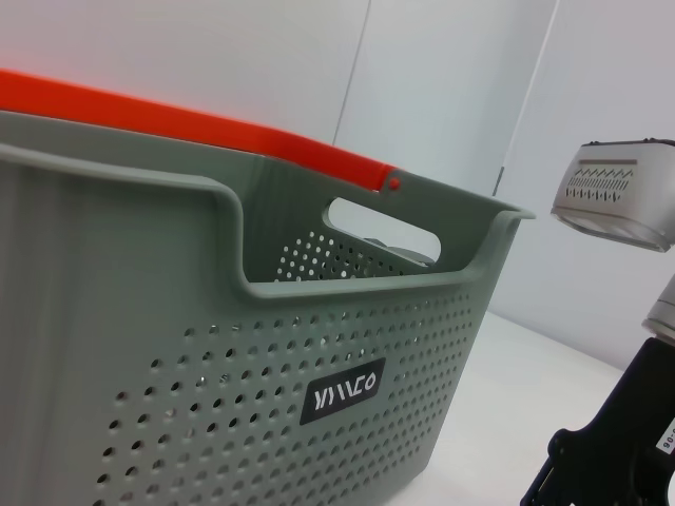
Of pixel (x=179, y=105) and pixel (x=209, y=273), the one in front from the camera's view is pixel (x=209, y=273).
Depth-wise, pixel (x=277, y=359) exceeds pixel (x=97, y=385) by 5.6 centimeters.
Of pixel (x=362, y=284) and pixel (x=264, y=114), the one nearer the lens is pixel (x=362, y=284).
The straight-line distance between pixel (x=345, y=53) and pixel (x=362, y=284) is 38.1 centimeters.
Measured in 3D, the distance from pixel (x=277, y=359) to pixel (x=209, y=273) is 5.9 centimeters.
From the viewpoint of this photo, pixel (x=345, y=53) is 59.5 centimeters away.
